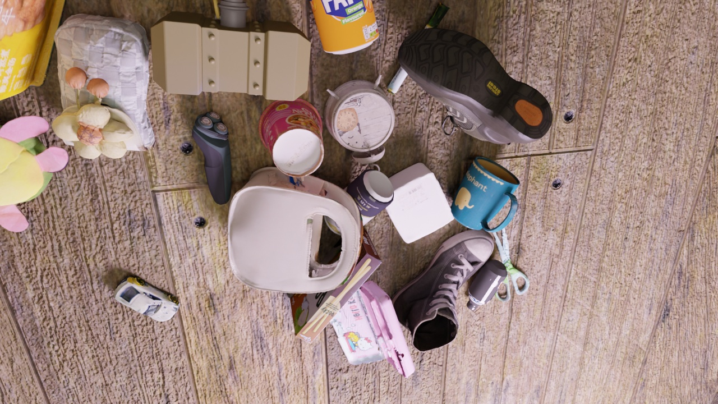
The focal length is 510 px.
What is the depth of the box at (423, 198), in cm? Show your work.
Edge pixels: (399, 171), (431, 233)
Real size ≈ 11.6 cm
Size in the image = √((431 - 399)² + (233 - 171)²) = 70 px
Depth = focal length × real size / size in the image = 510 × 11.6 / 70 = 84.5 cm
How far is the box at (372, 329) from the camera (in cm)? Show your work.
Edge pixels: (365, 282), (408, 377)
Real size ≈ 19.1 cm
Size in the image = √((408 - 365)² + (377 - 282)²) = 104 px
Depth = focal length × real size / size in the image = 510 × 19.1 / 104 = 93.7 cm
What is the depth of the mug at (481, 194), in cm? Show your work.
Edge pixels: (499, 164), (467, 228)
Real size ≈ 11.8 cm
Size in the image = √((499 - 467)² + (228 - 164)²) = 72 px
Depth = focal length × real size / size in the image = 510 × 11.8 / 72 = 83.6 cm
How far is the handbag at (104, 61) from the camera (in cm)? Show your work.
Edge pixels: (127, 19), (127, 150)
Real size ≈ 16.5 cm
Size in the image = 150 - 19 = 131 px
Depth = focal length × real size / size in the image = 510 × 16.5 / 131 = 64.2 cm
